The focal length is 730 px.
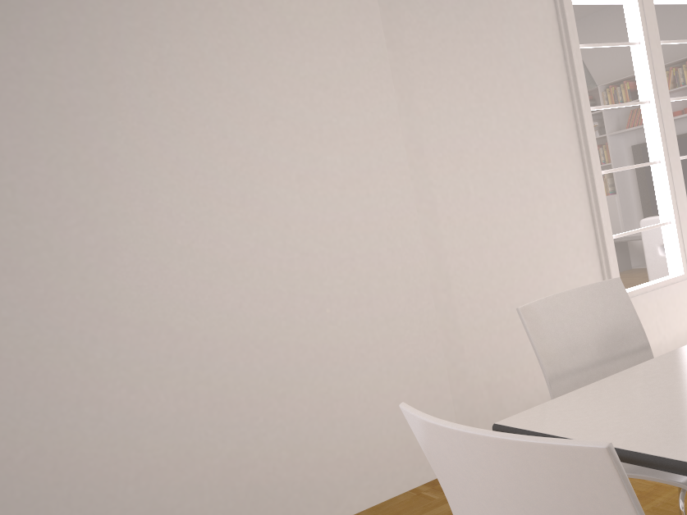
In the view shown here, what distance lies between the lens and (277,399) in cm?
308

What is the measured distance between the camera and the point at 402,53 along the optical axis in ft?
12.3

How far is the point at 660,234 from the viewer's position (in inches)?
188

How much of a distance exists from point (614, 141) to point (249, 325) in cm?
282

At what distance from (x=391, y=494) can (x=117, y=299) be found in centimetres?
153

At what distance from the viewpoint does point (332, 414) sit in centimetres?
321

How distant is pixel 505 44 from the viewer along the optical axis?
411 centimetres

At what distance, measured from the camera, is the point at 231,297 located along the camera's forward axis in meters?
3.01

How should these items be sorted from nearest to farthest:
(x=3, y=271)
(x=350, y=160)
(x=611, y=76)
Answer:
(x=3, y=271)
(x=350, y=160)
(x=611, y=76)

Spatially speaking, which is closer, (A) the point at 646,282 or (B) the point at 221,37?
(B) the point at 221,37

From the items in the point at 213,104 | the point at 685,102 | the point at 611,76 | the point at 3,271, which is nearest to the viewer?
the point at 3,271

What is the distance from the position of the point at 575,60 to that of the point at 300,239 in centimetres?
230

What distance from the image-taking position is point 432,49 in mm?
3844

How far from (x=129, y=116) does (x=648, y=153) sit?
11.2ft

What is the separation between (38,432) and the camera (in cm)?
262

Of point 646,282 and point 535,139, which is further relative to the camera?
point 646,282

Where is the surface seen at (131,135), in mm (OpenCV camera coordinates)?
(-821, -473, 2847)

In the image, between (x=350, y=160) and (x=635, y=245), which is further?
(x=635, y=245)

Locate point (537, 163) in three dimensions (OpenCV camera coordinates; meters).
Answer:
(1.12, -0.54, 4.18)

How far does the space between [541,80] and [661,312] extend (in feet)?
5.61

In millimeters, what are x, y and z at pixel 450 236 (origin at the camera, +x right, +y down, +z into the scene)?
(563, -110, 3826)

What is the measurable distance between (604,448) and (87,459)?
2.24 meters

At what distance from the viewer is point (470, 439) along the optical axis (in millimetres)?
1102
